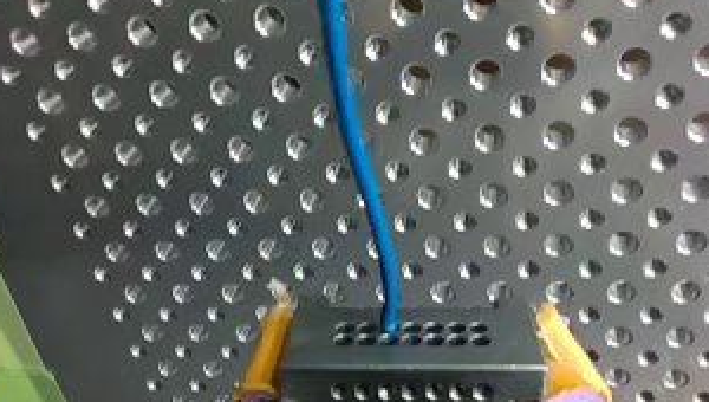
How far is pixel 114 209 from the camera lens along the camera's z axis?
259mm

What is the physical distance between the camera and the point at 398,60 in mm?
206

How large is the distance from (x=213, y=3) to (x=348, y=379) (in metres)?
0.14

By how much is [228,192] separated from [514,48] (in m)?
0.11

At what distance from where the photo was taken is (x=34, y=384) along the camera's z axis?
1.070 ft

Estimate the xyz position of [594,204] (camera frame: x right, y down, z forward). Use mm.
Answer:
(75, 1, 218)

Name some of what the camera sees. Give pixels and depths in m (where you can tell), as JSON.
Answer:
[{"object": "blue cable", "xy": [358, 152]}, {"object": "connector", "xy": [412, 367], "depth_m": 0.108}]

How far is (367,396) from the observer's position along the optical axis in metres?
0.11

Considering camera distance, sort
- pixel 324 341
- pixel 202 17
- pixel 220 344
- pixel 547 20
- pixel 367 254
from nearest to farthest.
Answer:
1. pixel 324 341
2. pixel 547 20
3. pixel 202 17
4. pixel 367 254
5. pixel 220 344

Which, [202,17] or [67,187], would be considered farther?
[67,187]

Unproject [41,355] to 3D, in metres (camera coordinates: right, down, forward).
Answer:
(-0.135, 0.067, 0.314)

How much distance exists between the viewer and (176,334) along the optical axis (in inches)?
11.39

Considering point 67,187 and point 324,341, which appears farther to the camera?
point 67,187

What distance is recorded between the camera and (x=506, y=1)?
0.19 meters

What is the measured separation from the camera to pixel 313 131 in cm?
22.5

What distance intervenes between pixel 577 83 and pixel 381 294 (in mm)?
105

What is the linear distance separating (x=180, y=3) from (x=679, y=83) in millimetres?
142

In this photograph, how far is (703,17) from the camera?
18.2cm
